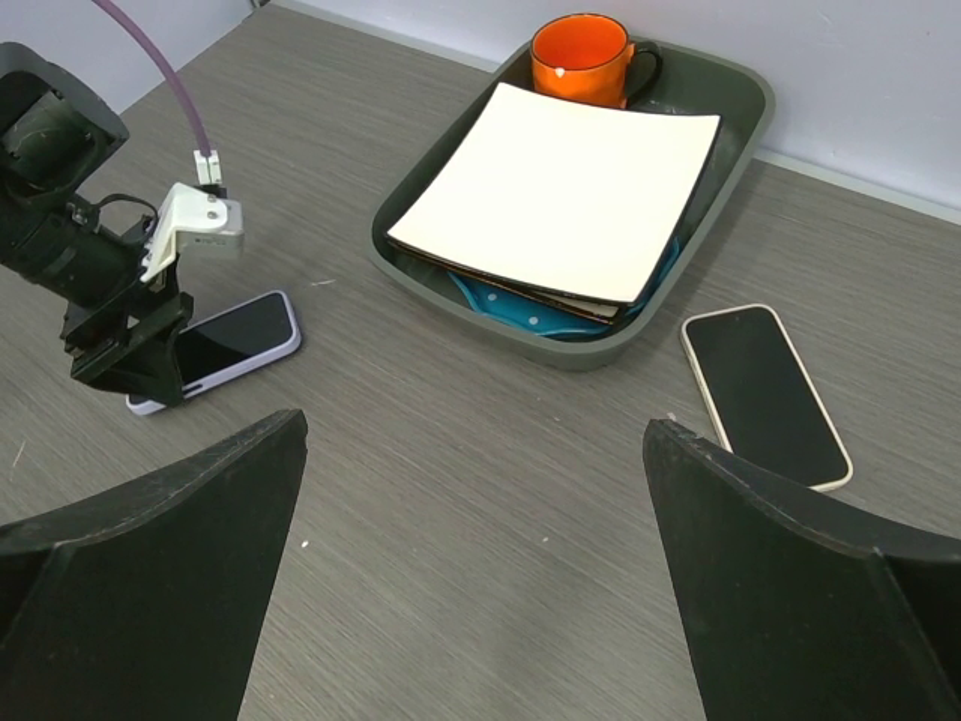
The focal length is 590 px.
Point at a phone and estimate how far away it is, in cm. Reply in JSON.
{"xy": [769, 416], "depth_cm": 41.5}
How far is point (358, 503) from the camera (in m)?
0.433
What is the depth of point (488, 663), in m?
0.368
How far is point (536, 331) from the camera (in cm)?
47.3
